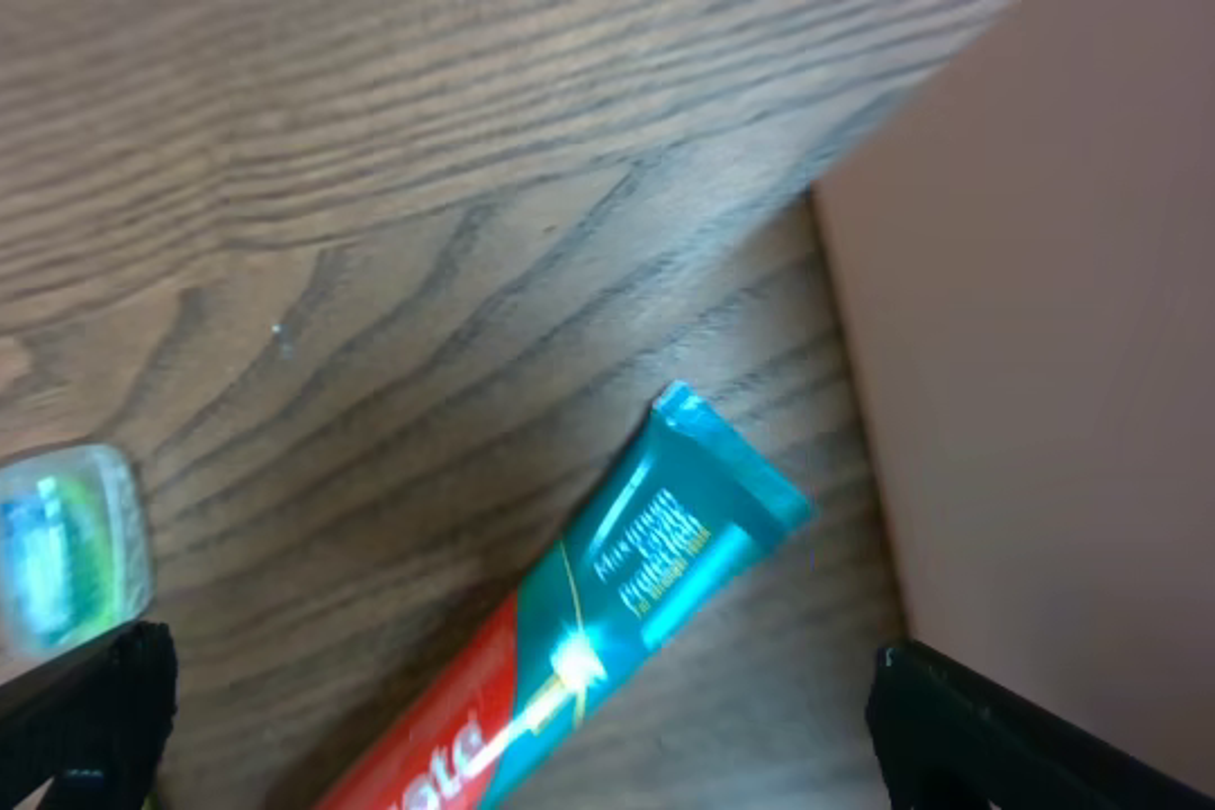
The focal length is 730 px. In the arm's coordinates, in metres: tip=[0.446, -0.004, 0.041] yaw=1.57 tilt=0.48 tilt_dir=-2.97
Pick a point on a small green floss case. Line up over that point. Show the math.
Small green floss case: at (64, 547)
Going straight down, the gripper lands at: (532, 593)
Error right in the picture ~ -0.087 m
Error up in the picture ~ 0.007 m
Picture right, in the arm's axes = (cos(yaw), sin(yaw)) = (cos(1.57), sin(1.57)) = (0.001, 1.000)
Picture up, in the arm's axes = (-sin(yaw), cos(yaw)) = (-1.000, 0.001)
Move = error right * picture right + error up * picture up = -0.087 * (0.001, 1.000) + 0.007 * (-1.000, 0.001) = (-0.007, -0.087) m
Target = tip + move = (0.446, -0.004) + (-0.007, -0.087) = (0.439, -0.091) m
Length of the move = sqrt((-0.007)**2 + (-0.087)**2) = 0.087 m
Already lined up (within 0.02 m)? 0.087 >= 0.02, so no
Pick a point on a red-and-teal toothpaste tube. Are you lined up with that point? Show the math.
Red-and-teal toothpaste tube: at (590, 626)
Going straight down, the gripper lands at: (532, 593)
Error right in the picture ~ 0.011 m
Error up in the picture ~ -0.005 m
Picture right, in the arm's axes = (cos(yaw), sin(yaw)) = (cos(1.57), sin(1.57)) = (0.001, 1.000)
Picture up, in the arm's axes = (-sin(yaw), cos(yaw)) = (-1.000, 0.001)
Move = error right * picture right + error up * picture up = 0.011 * (0.001, 1.000) + (-0.005) * (-1.000, 0.001) = (0.005, 0.011) m
Target = tip + move = (0.446, -0.004) + (0.005, 0.011) = (0.451, 0.007) m
Length of the move = sqrt(0.005**2 + 0.011**2) = 0.012 m
Lined up (within 0.02 m)? 0.012 < 0.02, so yes
